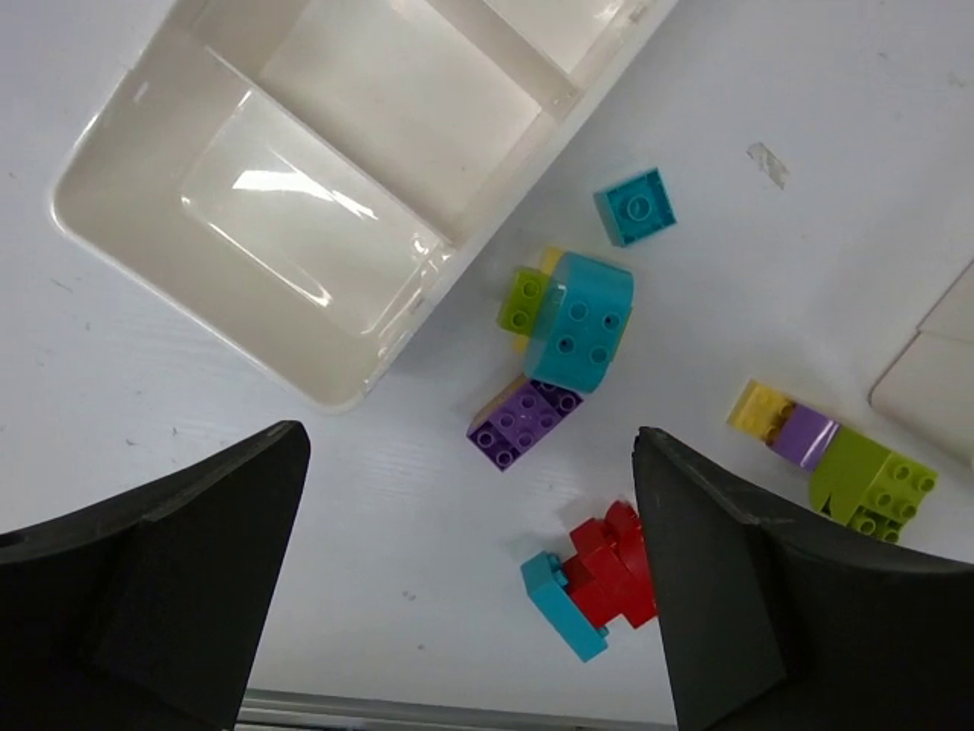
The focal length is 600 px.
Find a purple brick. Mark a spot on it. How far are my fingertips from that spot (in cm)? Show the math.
Where the fingertips would meet: pixel (462, 437), depth ≈ 14.9 cm
Purple brick: pixel (525, 421), depth ≈ 33.9 cm
Ahead = object depth − fingertip depth = 33.9 − 14.9 = 19.0 cm
Right of the fingertips ≈ 2.8 cm
Down from the fingertips ≈ 1.2 cm
Distance = √(ahead² + right² + down²) = √(19.0² + 2.8² + 1.2²) = 19.2 cm
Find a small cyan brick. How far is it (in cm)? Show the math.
Position in the image: (635, 206)
Opposite edges: (603, 223), (667, 195)
Apparent size = √((667 − 603)² + (223 − 195)²) = 70 px
Real size ≈ 3.7 cm
Distance = focal length × real size / apparent size = 600 × 3.7 / 70 = 31.7 cm
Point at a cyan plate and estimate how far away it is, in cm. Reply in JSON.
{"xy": [565, 608], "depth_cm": 36.0}
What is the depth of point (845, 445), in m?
0.32
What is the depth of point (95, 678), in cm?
7.3
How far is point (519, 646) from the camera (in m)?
0.40
